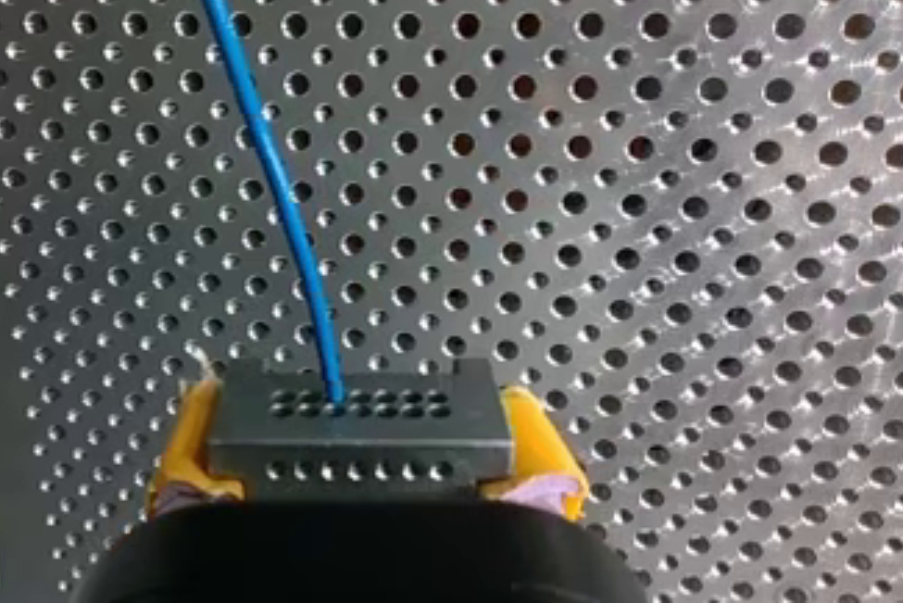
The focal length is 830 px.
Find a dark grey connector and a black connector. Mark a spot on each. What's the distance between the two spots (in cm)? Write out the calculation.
Dark grey connector: pixel (359, 459), depth ~ 10.9 cm
Black connector: pixel (362, 418), depth ~ 11.2 cm
Difference in the image plane ~ 0.5 cm
Depth difference = 11.2 - 10.9 = 0.3 cm
Distance = sqrt(difference in the image plane**2 + depth difference**2) = sqrt(0.5**2 + 0.3**2) = 0.6 cm
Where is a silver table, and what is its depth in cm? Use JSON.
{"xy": [657, 215], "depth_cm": 29.4}
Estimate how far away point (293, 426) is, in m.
0.111
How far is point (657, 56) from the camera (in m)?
0.275
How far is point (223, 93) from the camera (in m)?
0.309
